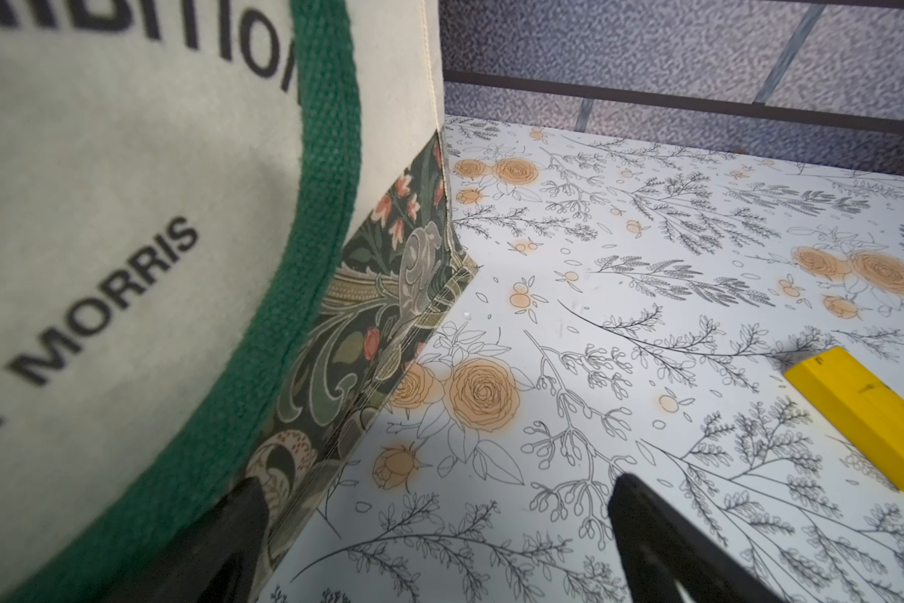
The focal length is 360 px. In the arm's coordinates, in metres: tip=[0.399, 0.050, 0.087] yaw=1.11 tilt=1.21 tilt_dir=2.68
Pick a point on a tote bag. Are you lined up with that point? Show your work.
Tote bag: pixel (87, 193)
Going straight down, the gripper lands at: (435, 545)
Gap right in the image ~ -0.053 m
Gap up in the image ~ 0.019 m
Image right, in the arm's axes = (cos(yaw), sin(yaw)) = (cos(1.11), sin(1.11)) = (0.445, 0.896)
Image up, in the arm's axes = (-sin(yaw), cos(yaw)) = (-0.896, 0.445)
Move = gap right * image right + gap up * image up = -0.053 * (0.445, 0.896) + 0.019 * (-0.896, 0.445) = (-0.041, -0.039) m
New position = tip + move = (0.399, 0.050) + (-0.041, -0.039) = (0.358, 0.011) m
Length of the move = sqrt((-0.041)**2 + (-0.039)**2) = 0.057 m
Lined up (within 0.02 m)? 0.057 >= 0.02, so no
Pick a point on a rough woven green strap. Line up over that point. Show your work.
Rough woven green strap: pixel (331, 167)
Going straight down, the gripper lands at: (435, 545)
Gap right in the image ~ -0.027 m
Gap up in the image ~ 0.059 m
Image right, in the arm's axes = (cos(yaw), sin(yaw)) = (cos(1.11), sin(1.11)) = (0.445, 0.896)
Image up, in the arm's axes = (-sin(yaw), cos(yaw)) = (-0.896, 0.445)
Move = gap right * image right + gap up * image up = -0.027 * (0.445, 0.896) + 0.059 * (-0.896, 0.445) = (-0.065, 0.002) m
New position = tip + move = (0.399, 0.050) + (-0.065, 0.002) = (0.334, 0.052) m
Length of the move = sqrt((-0.065)**2 + 0.002**2) = 0.065 m
Lined up already (within 0.02 m)? 0.065 >= 0.02, so no
